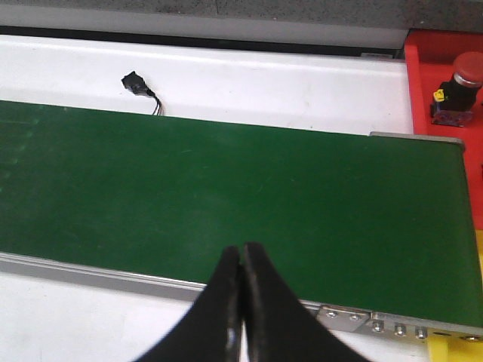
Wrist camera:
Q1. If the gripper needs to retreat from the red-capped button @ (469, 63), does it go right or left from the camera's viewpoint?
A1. left

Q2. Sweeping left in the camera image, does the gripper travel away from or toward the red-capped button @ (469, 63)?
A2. away from

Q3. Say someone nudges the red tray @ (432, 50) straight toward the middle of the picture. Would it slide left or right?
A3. left

